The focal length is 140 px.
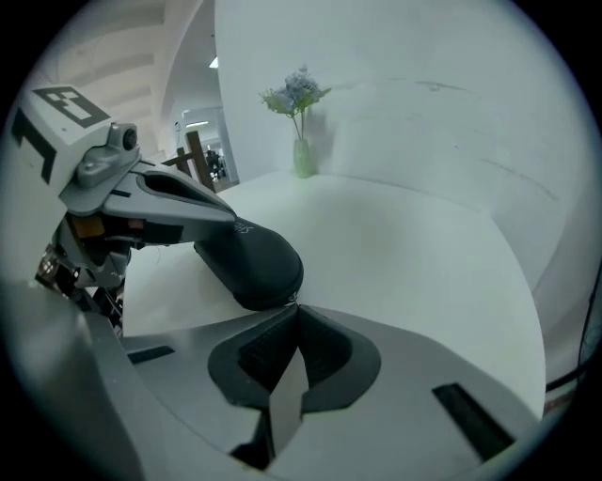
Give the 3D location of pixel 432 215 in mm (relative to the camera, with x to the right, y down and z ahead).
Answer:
(263, -43, 224)

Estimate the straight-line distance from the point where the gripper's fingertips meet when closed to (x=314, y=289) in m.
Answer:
0.045

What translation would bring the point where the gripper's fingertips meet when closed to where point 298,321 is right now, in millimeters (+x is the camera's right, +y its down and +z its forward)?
(5, 11, -9)

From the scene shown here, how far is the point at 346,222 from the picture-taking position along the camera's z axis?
0.237 meters

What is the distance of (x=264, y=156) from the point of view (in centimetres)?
61.9

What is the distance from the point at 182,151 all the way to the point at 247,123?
2513mm

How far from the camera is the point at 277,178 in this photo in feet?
1.615

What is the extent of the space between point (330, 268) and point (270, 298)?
84mm

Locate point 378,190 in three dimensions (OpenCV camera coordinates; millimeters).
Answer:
(201, -122, 334)

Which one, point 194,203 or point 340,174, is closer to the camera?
point 194,203

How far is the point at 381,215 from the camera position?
0.241 metres

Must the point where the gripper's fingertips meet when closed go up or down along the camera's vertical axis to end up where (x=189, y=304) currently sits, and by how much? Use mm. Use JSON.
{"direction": "down", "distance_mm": 25}

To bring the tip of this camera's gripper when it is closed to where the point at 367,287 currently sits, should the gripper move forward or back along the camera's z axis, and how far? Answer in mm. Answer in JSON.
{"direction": "forward", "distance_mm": 33}

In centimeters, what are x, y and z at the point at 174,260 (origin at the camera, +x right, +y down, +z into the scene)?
(-20.9, 3.9, 18.7)

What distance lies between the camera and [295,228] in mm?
235

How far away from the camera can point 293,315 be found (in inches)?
3.84

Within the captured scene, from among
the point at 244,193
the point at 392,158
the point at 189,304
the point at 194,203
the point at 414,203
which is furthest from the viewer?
the point at 244,193

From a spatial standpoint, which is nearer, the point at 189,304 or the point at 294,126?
the point at 189,304

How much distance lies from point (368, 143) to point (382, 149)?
4.4 centimetres

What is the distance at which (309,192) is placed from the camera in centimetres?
35.8

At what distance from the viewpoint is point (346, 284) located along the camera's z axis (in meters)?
0.146

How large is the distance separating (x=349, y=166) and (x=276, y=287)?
43.6 cm

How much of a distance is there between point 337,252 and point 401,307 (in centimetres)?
10.0

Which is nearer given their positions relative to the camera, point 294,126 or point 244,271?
point 244,271

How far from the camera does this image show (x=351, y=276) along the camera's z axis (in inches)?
6.01

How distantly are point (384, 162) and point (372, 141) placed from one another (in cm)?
6.8

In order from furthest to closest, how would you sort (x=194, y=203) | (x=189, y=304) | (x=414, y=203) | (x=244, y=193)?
(x=244, y=193) > (x=414, y=203) > (x=189, y=304) > (x=194, y=203)
